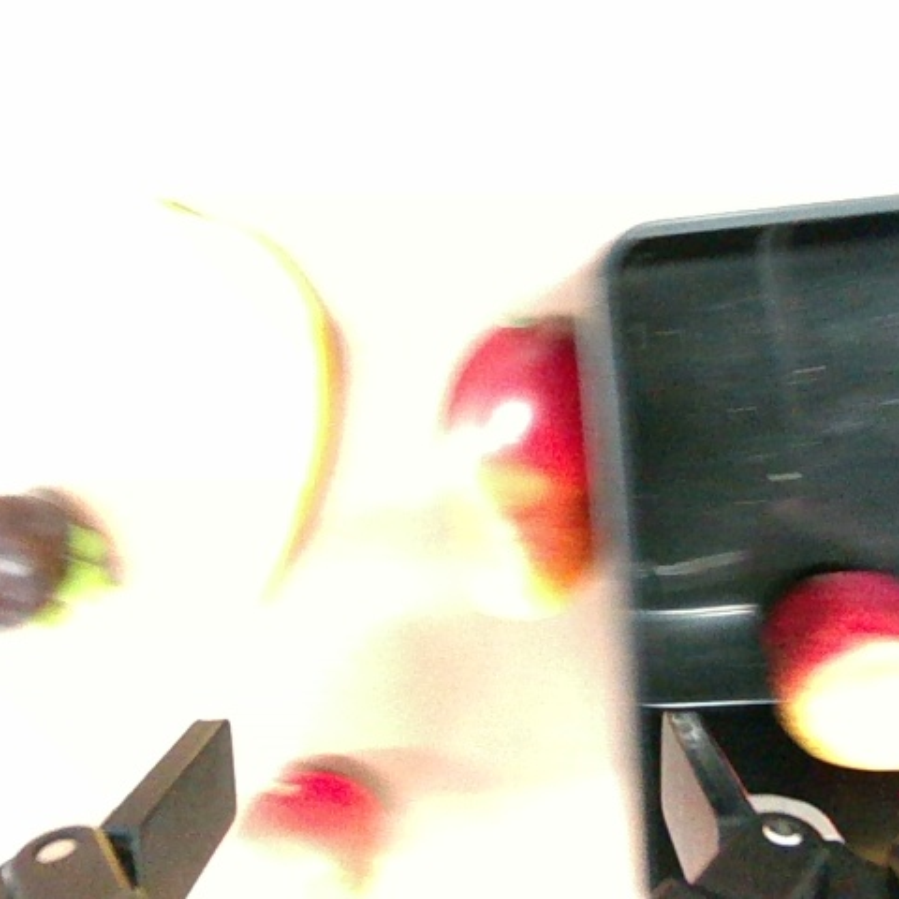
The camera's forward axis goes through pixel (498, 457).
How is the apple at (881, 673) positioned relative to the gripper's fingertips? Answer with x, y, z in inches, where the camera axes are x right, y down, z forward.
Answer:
(5.8, 0.6, 3.6)
